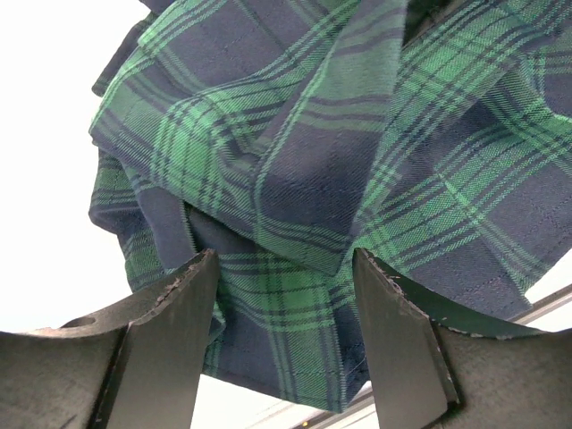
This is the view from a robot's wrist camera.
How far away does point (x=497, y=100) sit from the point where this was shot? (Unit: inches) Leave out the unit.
6.8
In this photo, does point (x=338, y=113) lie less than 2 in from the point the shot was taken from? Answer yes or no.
no
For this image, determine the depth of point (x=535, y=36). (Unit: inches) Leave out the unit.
6.6
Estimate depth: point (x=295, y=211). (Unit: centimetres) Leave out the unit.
13.4
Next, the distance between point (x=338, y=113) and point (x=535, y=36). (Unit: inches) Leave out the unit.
4.8
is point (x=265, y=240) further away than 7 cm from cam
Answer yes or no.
yes
